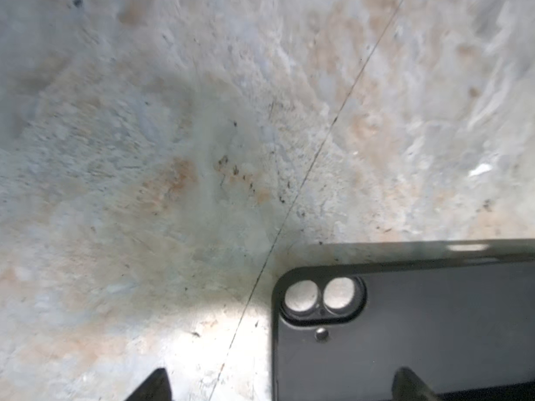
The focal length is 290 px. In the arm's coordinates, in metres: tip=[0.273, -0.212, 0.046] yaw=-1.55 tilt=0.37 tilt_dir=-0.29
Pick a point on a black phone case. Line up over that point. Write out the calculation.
Black phone case: pixel (456, 318)
Spot straight below the gripper: (266, 324)
Offset right in the image ≈ 0.095 m
Offset up in the image ≈ -0.004 m
Image right, in the arm's axes = (cos(yaw), sin(yaw)) = (cos(-1.55), sin(-1.55)) = (0.021, -1.000)
Image up, in the arm's axes = (-sin(yaw), cos(yaw)) = (1.000, 0.021)
Move = offset right × image right + offset up × image up = 0.095 × (0.021, -1.000) + (-0.004) × (1.000, 0.021) = (-0.002, -0.095) m
Goal = tip + move = (0.273, -0.212) + (-0.002, -0.095) = (0.271, -0.307) m
Distance to move = √((-0.002)² + (-0.095)²) = 0.095 m
Lined up before the move (within 0.02 m)? 0.095 ≥ 0.02, so no
